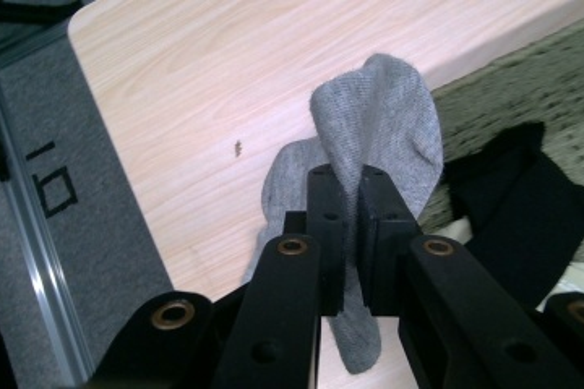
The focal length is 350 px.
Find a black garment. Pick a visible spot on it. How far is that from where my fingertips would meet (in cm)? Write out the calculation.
Where the fingertips would meet: at (352, 200), depth ≈ 11.2 cm
Black garment: at (534, 213), depth ≈ 26.9 cm
Forward = object depth - fingertip depth = 26.9 - 11.2 = 15.7 cm
Right of the fingertips ≈ 15.4 cm
Down from the fingertips ≈ 1.2 cm
Straight-line distance = √(forward² + right² + down²) = √(15.7² + 15.4² + 1.2²) = 22.0 cm
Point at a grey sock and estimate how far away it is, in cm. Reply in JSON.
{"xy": [386, 145], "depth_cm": 14.0}
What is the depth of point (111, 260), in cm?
100.8
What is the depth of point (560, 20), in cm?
32.3
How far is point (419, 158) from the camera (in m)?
0.144
